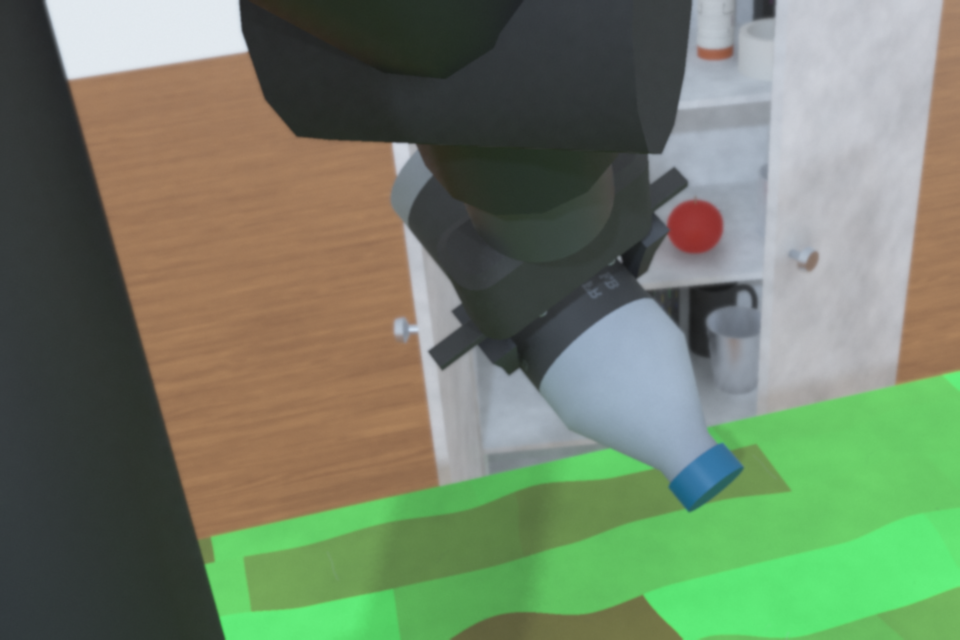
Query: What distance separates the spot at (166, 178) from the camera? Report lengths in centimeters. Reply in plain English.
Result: In this image, the depth of the spot at (166, 178) is roughly 315.7 cm.
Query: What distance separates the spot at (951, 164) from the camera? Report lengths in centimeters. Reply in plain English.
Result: In this image, the depth of the spot at (951, 164) is roughly 279.1 cm.
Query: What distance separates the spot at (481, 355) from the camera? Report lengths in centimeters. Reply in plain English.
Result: In this image, the depth of the spot at (481, 355) is roughly 177.9 cm.
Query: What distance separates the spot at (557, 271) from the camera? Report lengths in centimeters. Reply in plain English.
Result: In this image, the depth of the spot at (557, 271) is roughly 41.4 cm.
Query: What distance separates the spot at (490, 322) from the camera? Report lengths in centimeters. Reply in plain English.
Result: In this image, the depth of the spot at (490, 322) is roughly 42.0 cm.
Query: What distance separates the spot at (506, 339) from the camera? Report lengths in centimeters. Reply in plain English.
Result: In this image, the depth of the spot at (506, 339) is roughly 44.9 cm.
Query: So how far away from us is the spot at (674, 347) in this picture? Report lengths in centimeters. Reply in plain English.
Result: By my estimate, the spot at (674, 347) is 47.5 cm from the camera.
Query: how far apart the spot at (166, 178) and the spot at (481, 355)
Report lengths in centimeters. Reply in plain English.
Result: The Euclidean distance from the spot at (166, 178) to the spot at (481, 355) measures 169.6 cm.
